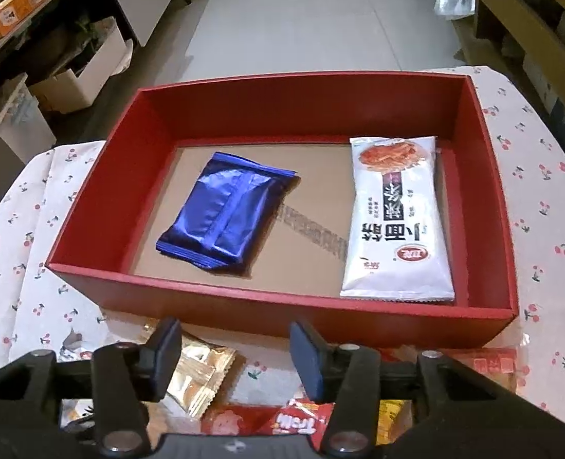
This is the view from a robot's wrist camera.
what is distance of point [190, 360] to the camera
235 millimeters
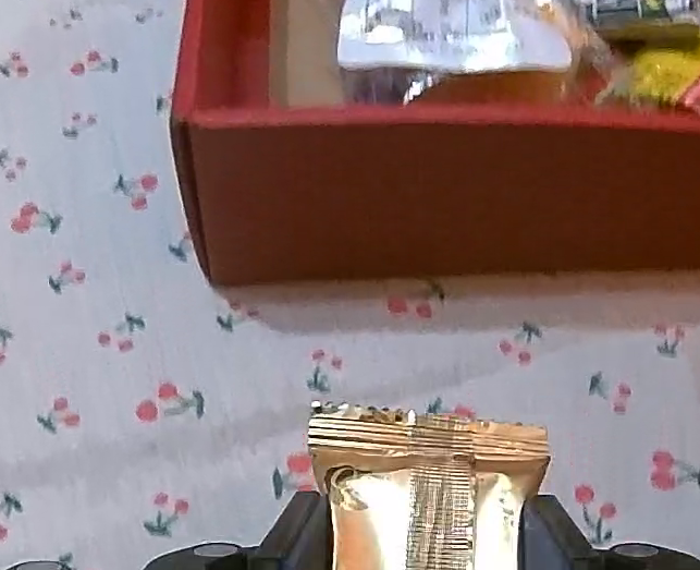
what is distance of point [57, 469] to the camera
210 millimeters
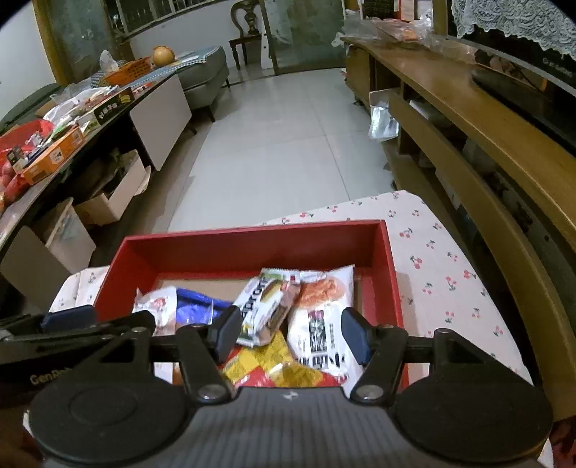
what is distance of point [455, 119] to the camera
279 millimeters
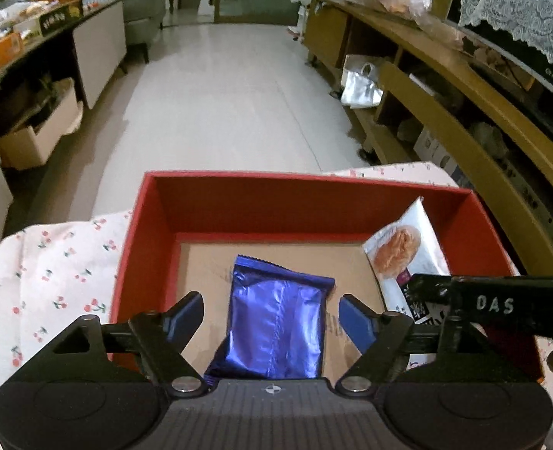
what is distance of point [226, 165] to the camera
744 millimeters
